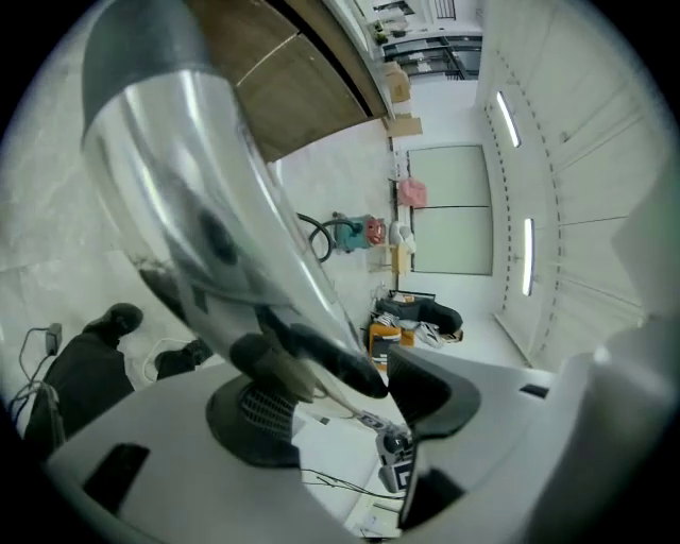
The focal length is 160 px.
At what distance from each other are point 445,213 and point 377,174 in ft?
7.19

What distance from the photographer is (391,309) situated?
243.2 centimetres

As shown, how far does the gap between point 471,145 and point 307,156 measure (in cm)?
476.7

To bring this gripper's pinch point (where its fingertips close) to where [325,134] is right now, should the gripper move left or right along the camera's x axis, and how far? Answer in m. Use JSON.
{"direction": "left", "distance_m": 0.075}

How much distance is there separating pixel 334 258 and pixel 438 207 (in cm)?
370.2

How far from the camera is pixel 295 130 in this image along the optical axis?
0.47 meters

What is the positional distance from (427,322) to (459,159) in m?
4.26

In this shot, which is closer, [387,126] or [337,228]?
[337,228]

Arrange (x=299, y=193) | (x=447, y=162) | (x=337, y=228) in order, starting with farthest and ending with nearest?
(x=447, y=162) > (x=337, y=228) > (x=299, y=193)

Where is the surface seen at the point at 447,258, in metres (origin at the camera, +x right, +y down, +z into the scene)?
(2.735, -0.320, 3.773)

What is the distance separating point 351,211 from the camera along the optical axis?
187.1cm

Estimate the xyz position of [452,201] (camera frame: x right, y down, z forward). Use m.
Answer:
(2.816, -1.805, 3.510)

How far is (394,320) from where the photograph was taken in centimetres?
230.1

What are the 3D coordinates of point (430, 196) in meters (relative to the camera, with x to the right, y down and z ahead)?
(2.328, -1.994, 3.744)

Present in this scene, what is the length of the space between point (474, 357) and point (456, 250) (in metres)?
2.66

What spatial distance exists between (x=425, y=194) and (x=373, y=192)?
6.982ft

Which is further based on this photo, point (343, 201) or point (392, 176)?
point (392, 176)

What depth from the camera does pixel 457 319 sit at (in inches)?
75.43

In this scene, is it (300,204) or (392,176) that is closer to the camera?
(300,204)

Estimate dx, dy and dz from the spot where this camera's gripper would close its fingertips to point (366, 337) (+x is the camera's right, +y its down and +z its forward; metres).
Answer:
(0.341, 0.961, 2.227)

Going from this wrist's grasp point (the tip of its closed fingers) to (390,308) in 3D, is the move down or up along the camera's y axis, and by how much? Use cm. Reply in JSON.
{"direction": "down", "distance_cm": 54.2}

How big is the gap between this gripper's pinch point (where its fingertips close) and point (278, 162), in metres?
1.21

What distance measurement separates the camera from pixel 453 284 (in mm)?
3725

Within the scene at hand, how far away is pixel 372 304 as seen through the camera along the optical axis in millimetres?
2598

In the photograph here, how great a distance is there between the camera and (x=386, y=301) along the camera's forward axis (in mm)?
2590

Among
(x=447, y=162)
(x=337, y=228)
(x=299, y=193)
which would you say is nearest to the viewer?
(x=299, y=193)

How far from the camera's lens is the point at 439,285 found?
3.91 m
